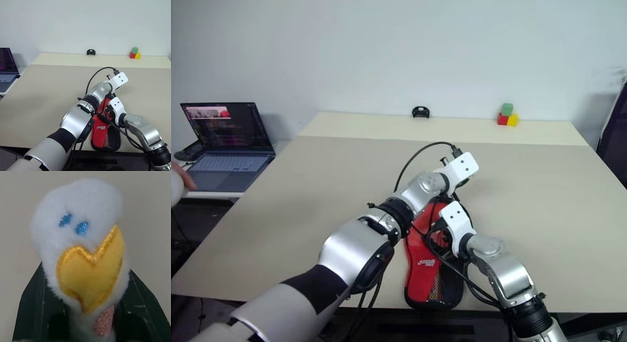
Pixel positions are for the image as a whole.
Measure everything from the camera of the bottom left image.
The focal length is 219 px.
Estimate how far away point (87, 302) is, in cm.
6.4
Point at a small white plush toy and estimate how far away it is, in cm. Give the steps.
Pixel: (81, 236)
Edge pixels: (44, 273), (127, 264)
Apparent span = sqrt((127 - 44)^2 + (273 - 264)^2) = 83 px
True span ≈ 2.6 cm
Depth = focal length * true span / apparent span = 219 * 2.6 / 83 = 6.9 cm
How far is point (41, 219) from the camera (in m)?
0.072
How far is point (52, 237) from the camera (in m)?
0.067
